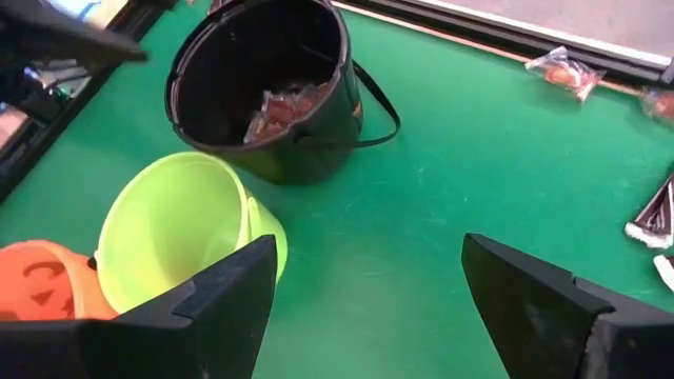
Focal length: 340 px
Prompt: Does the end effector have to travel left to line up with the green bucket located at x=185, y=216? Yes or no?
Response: yes

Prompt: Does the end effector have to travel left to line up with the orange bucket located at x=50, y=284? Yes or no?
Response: yes

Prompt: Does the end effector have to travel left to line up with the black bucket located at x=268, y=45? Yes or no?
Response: yes

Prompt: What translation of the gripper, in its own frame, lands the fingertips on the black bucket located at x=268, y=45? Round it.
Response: left by 9 cm; up by 7 cm; forward by 31 cm

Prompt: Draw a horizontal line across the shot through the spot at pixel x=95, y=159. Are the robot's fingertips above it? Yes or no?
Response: no

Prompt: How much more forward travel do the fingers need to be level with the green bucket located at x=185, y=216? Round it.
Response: 24 cm

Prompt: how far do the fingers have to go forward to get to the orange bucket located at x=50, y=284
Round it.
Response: 20 cm

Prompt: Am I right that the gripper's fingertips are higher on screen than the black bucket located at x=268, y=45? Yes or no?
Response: no

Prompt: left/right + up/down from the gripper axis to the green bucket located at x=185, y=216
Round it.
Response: left by 18 cm; down by 10 cm

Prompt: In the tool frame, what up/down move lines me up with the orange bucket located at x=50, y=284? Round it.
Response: down by 16 cm

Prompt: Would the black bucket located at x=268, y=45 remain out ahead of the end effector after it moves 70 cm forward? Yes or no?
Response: no

